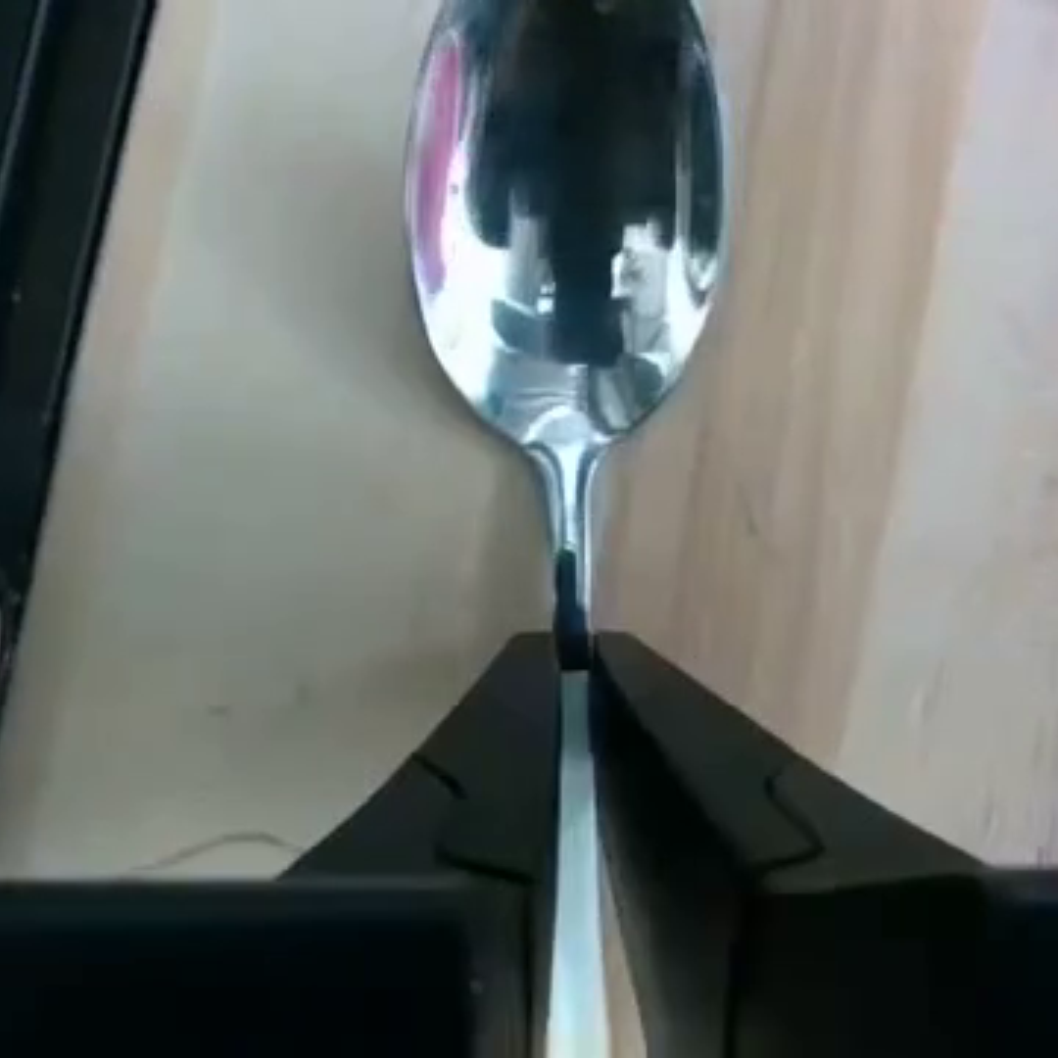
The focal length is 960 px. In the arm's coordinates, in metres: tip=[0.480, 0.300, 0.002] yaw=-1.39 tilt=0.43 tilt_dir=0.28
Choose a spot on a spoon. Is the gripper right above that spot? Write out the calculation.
Spoon: at (565, 177)
Going straight down, the gripper lands at: (592, 684)
Error right in the picture ≈ -0.002 m
Error up in the picture ≈ 0.053 m
Picture right, in the arm's axes = (cos(yaw), sin(yaw)) = (cos(-1.39), sin(-1.39)) = (0.180, -0.984)
Picture up, in the arm's axes = (-sin(yaw), cos(yaw)) = (0.984, 0.180)
Move = error right × picture right + error up × picture up = -0.002 × (0.180, -0.984) + 0.053 × (0.984, 0.180) = (0.052, 0.012) m
New position = tip + move = (0.480, 0.300) + (0.052, 0.012) = (0.532, 0.312) m
Distance to move = √(0.052² + 0.012²) = 0.053 m
Lined up (within 0.02 m)? 0.053 ≥ 0.02, so no
